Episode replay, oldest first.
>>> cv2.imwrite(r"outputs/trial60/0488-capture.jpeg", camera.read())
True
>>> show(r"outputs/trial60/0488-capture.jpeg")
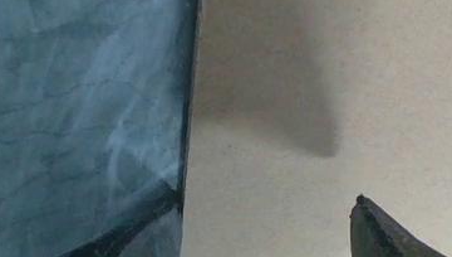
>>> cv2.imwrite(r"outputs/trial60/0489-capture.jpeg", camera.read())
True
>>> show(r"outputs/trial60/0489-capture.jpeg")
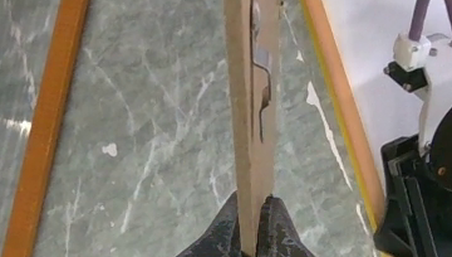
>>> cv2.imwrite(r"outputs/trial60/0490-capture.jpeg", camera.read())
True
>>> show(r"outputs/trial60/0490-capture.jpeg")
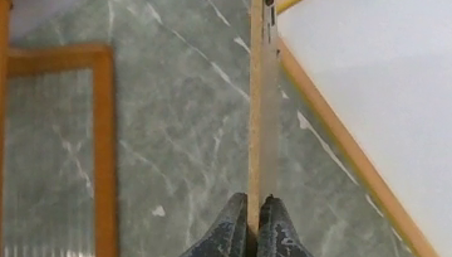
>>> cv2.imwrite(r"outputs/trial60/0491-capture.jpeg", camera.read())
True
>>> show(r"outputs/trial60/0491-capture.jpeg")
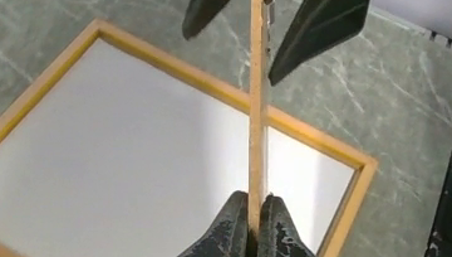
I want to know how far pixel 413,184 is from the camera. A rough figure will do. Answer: ~71 cm
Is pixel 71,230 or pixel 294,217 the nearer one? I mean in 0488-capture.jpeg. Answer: pixel 71,230
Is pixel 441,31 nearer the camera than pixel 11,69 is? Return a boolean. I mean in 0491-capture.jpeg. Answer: false
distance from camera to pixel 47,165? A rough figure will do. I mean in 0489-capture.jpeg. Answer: ~45 cm
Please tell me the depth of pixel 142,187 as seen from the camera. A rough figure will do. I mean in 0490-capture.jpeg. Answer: ~59 cm
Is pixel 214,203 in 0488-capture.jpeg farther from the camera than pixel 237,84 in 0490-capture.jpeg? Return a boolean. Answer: false
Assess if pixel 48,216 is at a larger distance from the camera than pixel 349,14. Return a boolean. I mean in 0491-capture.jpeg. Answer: true
